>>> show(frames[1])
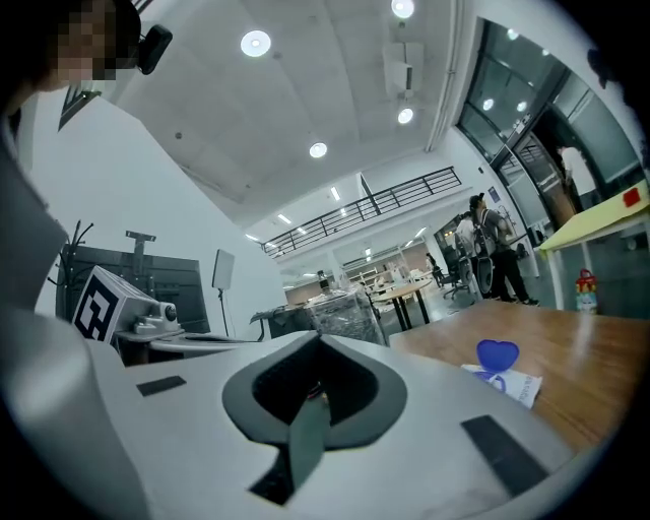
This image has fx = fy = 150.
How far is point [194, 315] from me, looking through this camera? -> About 99 cm
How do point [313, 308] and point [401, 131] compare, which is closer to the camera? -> Point [313, 308]
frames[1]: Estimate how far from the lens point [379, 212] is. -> About 456 cm
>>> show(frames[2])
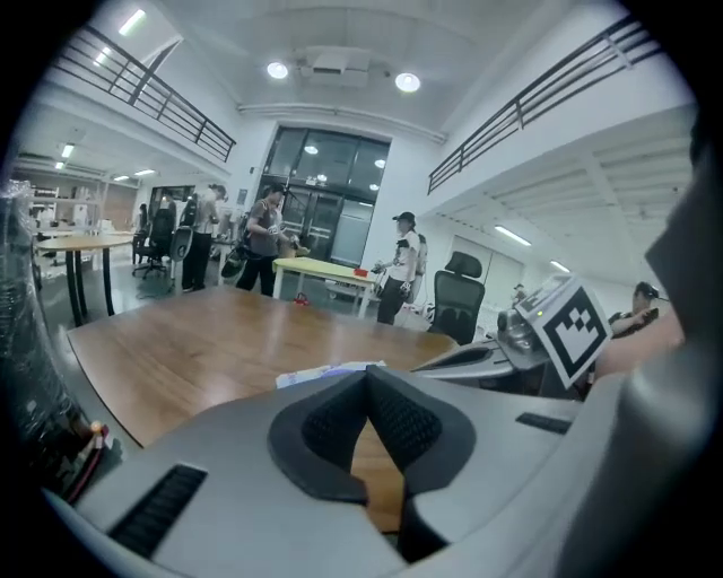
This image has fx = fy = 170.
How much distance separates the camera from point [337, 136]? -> About 392 cm
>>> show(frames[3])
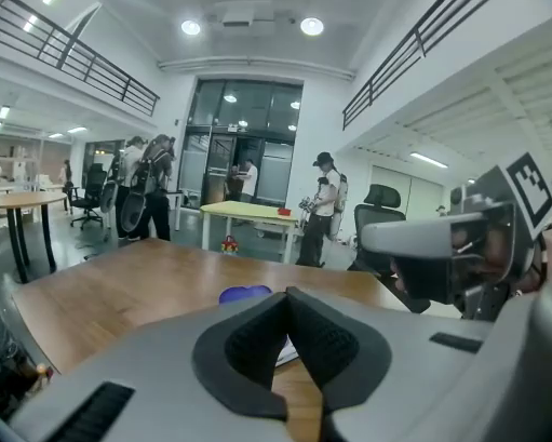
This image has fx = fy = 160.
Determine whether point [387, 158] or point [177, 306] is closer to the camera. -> Point [177, 306]
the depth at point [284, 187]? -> About 460 cm
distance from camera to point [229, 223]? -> About 248 cm
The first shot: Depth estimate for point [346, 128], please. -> About 388 cm
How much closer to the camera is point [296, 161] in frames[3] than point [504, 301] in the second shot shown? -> 66 cm
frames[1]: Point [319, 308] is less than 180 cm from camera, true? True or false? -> True
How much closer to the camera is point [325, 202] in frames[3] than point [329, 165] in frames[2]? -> 229 cm
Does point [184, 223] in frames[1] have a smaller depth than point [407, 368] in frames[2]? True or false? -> False
